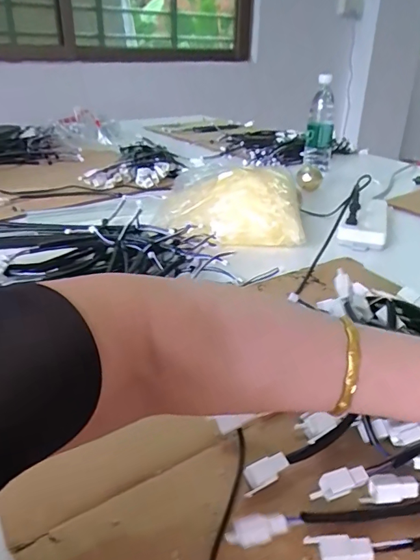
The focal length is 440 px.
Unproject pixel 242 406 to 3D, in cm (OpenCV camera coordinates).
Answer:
(1.9, 7.3, 25.3)

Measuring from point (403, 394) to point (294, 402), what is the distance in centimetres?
6.2

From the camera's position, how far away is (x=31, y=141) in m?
1.345

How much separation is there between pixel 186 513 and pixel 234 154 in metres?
1.164

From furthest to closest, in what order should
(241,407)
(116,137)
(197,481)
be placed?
(116,137) > (197,481) > (241,407)

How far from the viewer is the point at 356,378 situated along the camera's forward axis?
25.1 cm

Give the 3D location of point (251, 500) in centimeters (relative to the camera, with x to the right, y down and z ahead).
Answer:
(2.8, 15.2, 30.1)

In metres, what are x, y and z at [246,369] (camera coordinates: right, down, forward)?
(0.020, 0.049, 0.239)

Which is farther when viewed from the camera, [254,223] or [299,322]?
[254,223]

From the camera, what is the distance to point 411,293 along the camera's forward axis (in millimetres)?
446

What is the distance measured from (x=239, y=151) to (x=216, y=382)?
1.181 metres

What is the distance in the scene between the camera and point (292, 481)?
1.048ft

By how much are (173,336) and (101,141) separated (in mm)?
1268

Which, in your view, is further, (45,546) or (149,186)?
(149,186)

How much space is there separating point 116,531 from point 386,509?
0.181m

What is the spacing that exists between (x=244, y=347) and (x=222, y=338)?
0.014 meters

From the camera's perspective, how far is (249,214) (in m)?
0.671

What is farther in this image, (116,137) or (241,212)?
(116,137)

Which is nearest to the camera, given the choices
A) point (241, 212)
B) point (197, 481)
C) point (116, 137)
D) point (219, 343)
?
point (219, 343)

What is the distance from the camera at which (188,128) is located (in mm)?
1763

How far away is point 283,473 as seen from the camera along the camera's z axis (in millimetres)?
320

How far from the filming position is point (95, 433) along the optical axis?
246 mm

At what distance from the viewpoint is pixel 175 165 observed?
1.088m
